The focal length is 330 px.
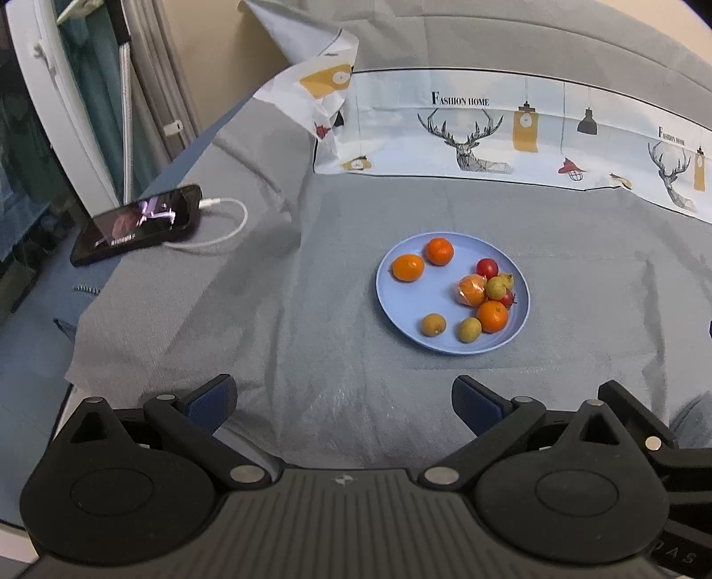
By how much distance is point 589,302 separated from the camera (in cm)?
37.2

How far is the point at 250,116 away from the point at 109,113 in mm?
554

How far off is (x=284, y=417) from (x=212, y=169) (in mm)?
291

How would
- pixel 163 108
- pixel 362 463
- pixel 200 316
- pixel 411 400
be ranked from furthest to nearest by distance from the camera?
1. pixel 163 108
2. pixel 411 400
3. pixel 362 463
4. pixel 200 316

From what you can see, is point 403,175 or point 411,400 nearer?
point 411,400

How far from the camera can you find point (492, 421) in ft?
0.328

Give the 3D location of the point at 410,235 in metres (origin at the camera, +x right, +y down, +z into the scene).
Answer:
(0.094, -0.092, 0.484)

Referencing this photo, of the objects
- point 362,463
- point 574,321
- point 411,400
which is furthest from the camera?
point 574,321

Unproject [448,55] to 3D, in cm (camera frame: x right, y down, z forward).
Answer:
(20.7, -49.4, 52.2)

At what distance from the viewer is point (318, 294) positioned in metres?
0.429

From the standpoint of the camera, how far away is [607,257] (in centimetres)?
41.8

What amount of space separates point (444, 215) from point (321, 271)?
0.730 ft

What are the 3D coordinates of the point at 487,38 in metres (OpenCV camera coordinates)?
(0.288, -0.530, 0.477)

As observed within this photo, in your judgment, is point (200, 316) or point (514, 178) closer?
point (200, 316)

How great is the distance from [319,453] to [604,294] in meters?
0.440

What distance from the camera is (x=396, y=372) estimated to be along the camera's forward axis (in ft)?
1.134

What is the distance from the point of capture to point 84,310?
0.734 feet

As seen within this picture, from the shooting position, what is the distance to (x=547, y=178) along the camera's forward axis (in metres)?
0.558

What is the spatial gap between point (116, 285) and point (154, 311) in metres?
0.051

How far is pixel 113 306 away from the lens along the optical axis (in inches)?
9.09

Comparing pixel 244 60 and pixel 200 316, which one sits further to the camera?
pixel 244 60

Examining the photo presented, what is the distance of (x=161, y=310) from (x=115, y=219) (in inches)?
5.72

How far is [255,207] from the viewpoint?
0.360 meters
